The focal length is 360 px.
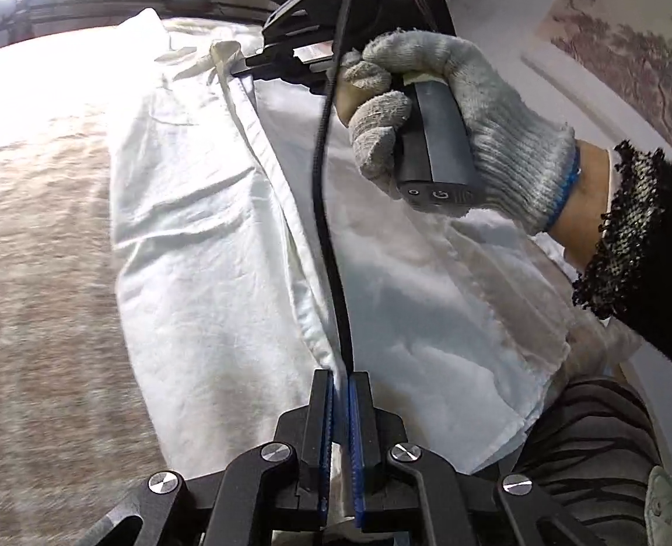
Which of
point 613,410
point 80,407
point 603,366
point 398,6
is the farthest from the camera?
point 603,366

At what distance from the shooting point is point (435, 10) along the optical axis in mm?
151

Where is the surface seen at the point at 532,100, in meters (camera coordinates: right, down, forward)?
(0.757, -0.684, 1.134)

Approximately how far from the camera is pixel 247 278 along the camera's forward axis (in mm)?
168

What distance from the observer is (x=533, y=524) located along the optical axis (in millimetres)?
50

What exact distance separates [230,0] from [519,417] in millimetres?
1651

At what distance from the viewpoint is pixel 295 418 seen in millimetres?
95

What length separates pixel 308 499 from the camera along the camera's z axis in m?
0.067

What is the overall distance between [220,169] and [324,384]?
152 millimetres

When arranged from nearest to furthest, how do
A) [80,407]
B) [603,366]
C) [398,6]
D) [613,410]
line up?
[80,407], [398,6], [613,410], [603,366]

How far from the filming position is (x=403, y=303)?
0.203 meters

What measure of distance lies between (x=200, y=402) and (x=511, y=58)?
1610 millimetres

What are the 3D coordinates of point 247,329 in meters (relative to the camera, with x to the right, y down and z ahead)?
(-0.039, 0.025, 0.155)

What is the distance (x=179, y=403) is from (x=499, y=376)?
174 millimetres

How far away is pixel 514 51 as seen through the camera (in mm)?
1144

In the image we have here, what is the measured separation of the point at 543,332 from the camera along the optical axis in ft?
0.798

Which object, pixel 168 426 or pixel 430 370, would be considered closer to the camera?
pixel 168 426

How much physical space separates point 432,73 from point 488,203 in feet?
0.235

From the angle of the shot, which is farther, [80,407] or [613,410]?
[613,410]

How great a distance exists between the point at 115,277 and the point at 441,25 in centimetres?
22.2

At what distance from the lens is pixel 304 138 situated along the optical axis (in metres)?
0.286

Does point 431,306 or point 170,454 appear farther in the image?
point 431,306

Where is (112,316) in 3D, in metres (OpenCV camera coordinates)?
(-0.109, 0.020, 0.150)
